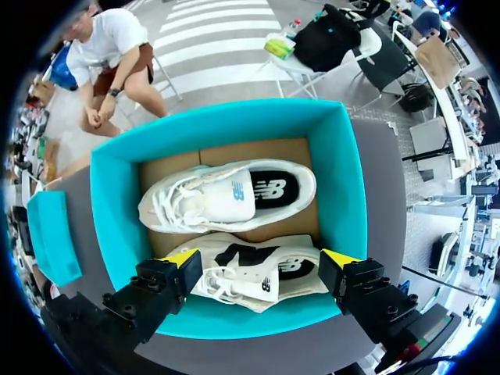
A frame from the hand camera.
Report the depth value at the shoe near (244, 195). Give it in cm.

approximately 19.6cm

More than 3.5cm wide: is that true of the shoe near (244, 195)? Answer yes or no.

yes

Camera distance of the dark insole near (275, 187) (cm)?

approximately 25.6cm

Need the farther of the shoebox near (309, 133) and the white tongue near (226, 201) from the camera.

the shoebox

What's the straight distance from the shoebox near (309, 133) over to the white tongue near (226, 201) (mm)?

approximately 196mm

